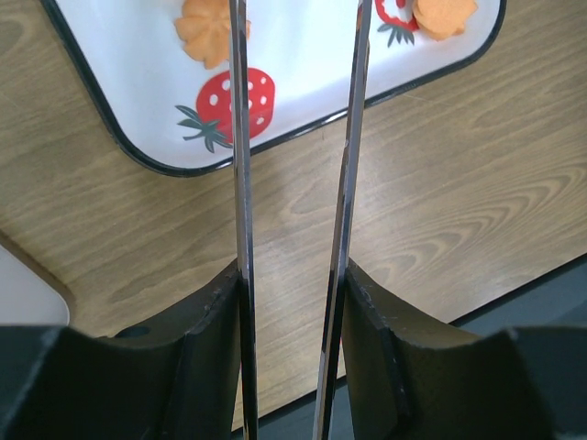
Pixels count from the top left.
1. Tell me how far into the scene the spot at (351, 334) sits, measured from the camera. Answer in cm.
11.3 centimetres
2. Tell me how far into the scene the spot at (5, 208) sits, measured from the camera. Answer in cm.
21.3 centimetres
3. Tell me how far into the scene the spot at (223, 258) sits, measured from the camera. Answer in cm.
24.7 centimetres
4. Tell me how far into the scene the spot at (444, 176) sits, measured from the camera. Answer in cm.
27.0 centimetres
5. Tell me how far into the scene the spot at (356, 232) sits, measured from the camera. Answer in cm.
26.4 centimetres
